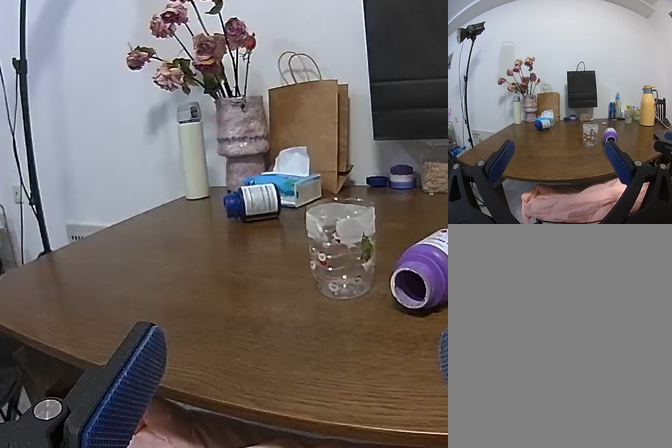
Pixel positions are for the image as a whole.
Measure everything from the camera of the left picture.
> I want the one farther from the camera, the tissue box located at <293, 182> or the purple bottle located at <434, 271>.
My answer is the tissue box.
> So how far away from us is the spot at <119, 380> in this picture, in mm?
It's 90 mm away.
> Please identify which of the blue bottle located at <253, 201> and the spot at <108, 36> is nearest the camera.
Closer: the blue bottle located at <253, 201>
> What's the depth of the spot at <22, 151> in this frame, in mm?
It's 1674 mm away.
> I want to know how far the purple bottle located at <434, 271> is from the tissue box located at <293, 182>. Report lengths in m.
Roughly 0.485 m.
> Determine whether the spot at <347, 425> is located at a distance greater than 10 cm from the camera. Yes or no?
Yes
